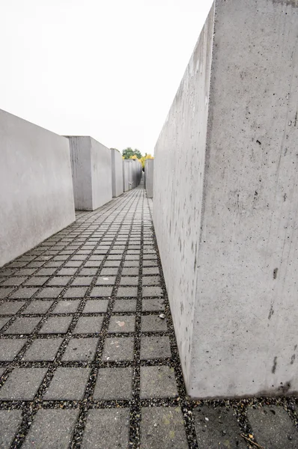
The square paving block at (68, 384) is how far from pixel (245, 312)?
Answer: 53 cm
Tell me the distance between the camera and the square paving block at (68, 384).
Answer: 76 cm
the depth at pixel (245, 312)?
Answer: 66 cm
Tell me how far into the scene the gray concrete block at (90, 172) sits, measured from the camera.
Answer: 369 cm
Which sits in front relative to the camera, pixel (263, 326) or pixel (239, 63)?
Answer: pixel (239, 63)
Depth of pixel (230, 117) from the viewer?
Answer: 55 cm
